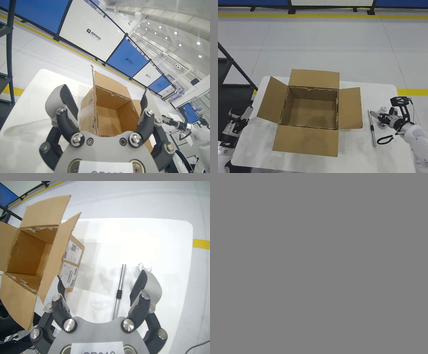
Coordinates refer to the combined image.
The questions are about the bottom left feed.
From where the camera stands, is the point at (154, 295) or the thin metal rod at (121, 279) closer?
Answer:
point at (154, 295)
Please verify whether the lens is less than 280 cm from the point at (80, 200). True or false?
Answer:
true
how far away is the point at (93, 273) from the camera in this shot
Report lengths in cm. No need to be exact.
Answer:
36
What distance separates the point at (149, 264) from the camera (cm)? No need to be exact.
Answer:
29
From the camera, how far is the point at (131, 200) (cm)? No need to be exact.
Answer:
106
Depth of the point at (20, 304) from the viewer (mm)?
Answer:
241
